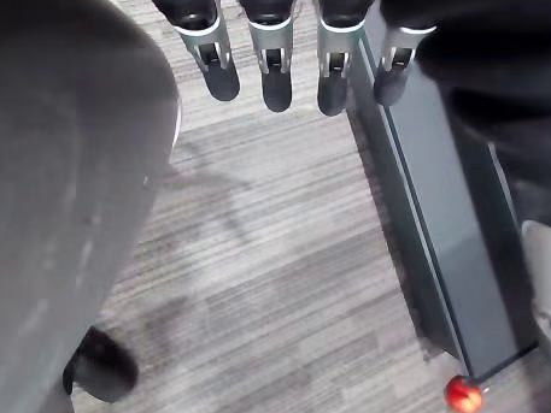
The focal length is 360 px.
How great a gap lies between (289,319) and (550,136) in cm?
61.3

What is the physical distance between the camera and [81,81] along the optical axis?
0.397 feet

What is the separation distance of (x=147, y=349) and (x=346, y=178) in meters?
0.420

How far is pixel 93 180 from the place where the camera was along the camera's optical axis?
0.128 meters

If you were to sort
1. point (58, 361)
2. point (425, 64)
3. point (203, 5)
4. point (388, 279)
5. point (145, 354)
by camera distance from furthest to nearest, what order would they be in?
point (388, 279) → point (145, 354) → point (58, 361) → point (203, 5) → point (425, 64)

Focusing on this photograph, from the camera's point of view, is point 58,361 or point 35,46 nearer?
point 35,46

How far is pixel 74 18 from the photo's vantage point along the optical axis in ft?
0.383

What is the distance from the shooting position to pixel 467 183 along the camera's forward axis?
54.9cm

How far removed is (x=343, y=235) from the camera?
2.148ft

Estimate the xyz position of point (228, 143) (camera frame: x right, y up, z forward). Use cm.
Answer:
(-7.3, 10.2, 59.7)

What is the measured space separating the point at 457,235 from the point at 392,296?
0.193 metres

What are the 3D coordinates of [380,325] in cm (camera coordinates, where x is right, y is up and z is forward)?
(19.7, -22.2, 67.5)

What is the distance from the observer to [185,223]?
587mm

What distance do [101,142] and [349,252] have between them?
22.47 inches

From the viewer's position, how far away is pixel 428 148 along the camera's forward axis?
1.745ft

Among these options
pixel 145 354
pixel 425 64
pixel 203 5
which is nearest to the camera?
pixel 425 64

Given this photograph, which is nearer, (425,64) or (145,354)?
(425,64)

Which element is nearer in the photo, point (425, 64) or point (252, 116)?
point (425, 64)

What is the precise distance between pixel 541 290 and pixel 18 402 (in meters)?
0.148

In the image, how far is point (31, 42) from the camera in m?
0.103

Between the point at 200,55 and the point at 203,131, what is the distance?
1.536 feet

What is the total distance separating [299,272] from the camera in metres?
0.638

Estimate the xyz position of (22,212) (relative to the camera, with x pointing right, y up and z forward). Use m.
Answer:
(-0.065, -0.001, 0.103)
